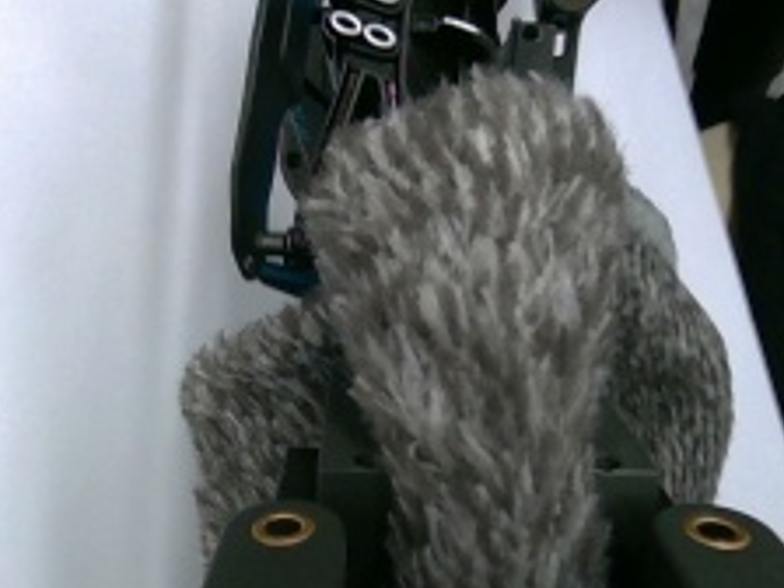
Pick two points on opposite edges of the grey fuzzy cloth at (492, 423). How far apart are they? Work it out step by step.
Actual size ~ 9.1 cm
Edge pixels: (190, 423), (729, 423)
Size in the image = 729 - 190 = 539 px
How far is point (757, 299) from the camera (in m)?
0.331
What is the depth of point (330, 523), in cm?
7.2
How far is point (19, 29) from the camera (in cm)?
28.1
